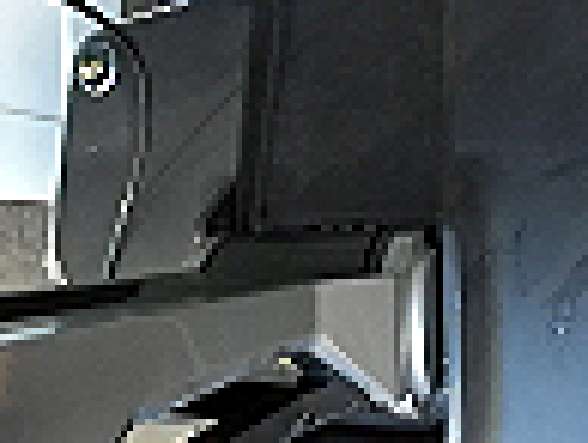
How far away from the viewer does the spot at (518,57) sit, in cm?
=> The camera is 39 centimeters from the spot at (518,57).
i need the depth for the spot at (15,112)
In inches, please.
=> 26 inches, roughly.
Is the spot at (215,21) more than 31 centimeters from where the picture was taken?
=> yes
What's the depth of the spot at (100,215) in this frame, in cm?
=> About 55 centimeters from the camera.
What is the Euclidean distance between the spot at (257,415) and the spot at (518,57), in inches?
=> They're about 13 inches apart.
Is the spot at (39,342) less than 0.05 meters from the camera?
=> no
